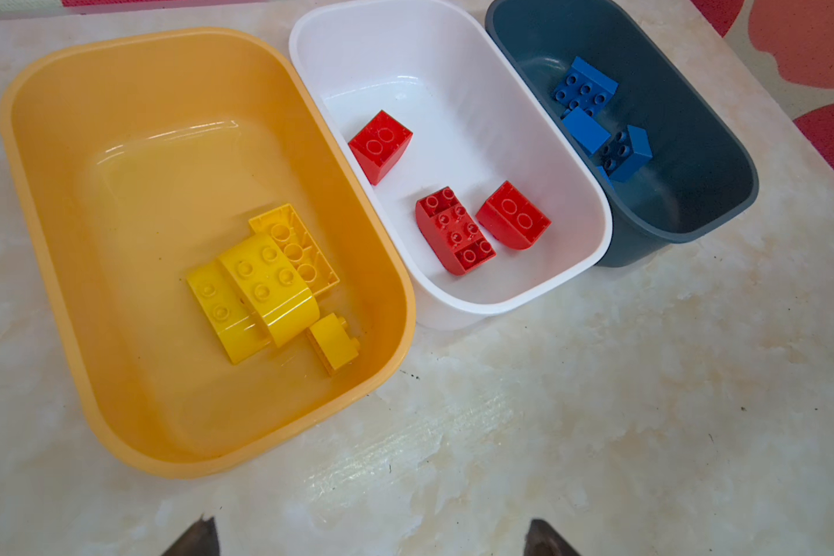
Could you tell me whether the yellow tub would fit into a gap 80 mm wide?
no
